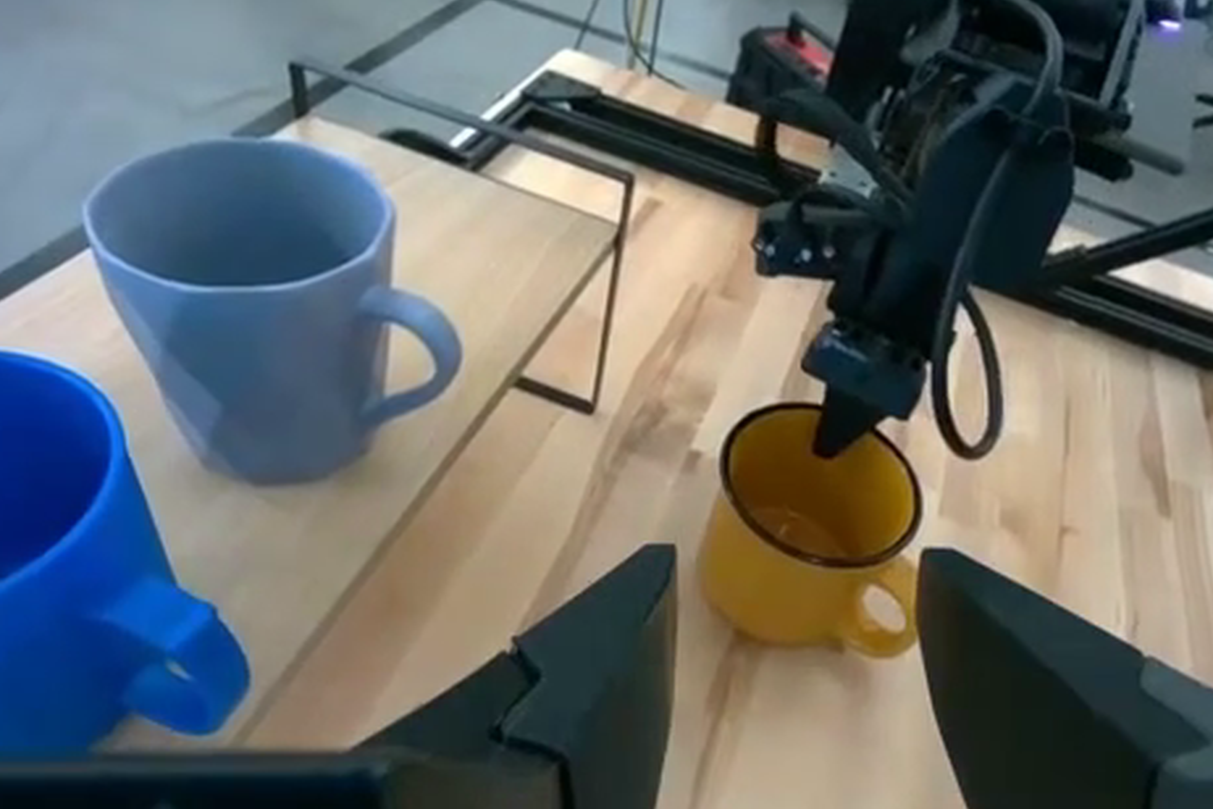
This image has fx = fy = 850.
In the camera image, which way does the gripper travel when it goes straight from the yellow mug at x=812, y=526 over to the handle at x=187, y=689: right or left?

Left.

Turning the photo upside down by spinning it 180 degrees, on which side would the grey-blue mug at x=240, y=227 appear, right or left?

Right.

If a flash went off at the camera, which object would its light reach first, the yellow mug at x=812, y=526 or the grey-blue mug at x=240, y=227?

The grey-blue mug.

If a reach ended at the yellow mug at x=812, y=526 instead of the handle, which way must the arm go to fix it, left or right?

Left.

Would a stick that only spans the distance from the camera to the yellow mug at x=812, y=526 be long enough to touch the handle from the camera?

Yes.

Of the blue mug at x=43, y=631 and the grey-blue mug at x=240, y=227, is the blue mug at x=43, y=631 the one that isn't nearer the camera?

No.

